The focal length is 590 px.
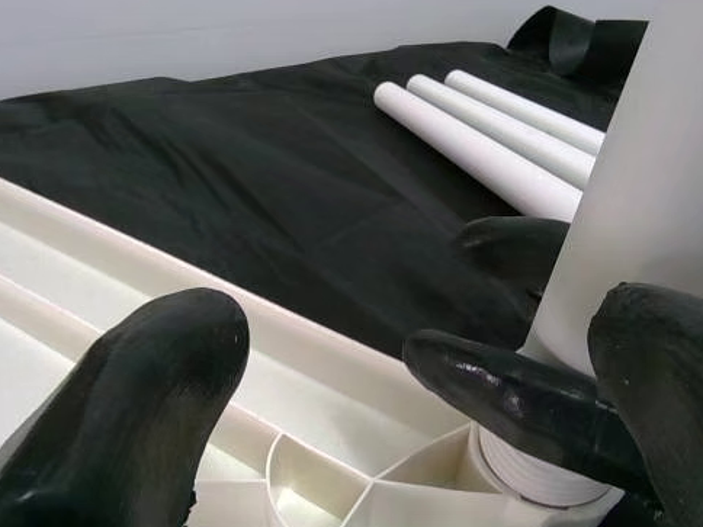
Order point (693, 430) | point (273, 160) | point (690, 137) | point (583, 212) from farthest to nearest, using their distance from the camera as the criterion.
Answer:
point (273, 160) → point (583, 212) → point (690, 137) → point (693, 430)

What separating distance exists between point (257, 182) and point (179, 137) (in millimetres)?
96

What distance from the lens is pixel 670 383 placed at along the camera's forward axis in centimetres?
7.6

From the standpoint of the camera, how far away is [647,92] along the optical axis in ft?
0.390

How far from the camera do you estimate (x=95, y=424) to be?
0.063 meters

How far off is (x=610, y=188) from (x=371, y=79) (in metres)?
0.495

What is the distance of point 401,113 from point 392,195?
0.119 m

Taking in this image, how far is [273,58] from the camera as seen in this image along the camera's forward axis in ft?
1.970

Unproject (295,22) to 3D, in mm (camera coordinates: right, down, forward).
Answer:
(-56, -243, 596)

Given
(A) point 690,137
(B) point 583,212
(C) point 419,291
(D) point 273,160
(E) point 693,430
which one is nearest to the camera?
(E) point 693,430

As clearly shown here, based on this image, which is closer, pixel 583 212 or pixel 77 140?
pixel 583 212

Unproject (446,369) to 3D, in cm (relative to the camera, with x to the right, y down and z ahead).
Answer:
(2.6, 2.9, 15.8)

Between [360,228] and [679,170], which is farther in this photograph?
[360,228]

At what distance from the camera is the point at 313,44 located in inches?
24.32

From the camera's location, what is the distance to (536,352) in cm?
17.2

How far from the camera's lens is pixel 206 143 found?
18.12 inches

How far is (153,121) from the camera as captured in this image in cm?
48.8

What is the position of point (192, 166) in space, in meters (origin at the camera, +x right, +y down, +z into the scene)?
(-0.117, -0.072, 0.440)

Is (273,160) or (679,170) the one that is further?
(273,160)

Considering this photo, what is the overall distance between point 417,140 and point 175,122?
202 mm

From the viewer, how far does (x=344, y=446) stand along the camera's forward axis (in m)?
0.220

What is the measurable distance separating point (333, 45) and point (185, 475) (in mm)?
612

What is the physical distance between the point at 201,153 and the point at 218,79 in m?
0.160
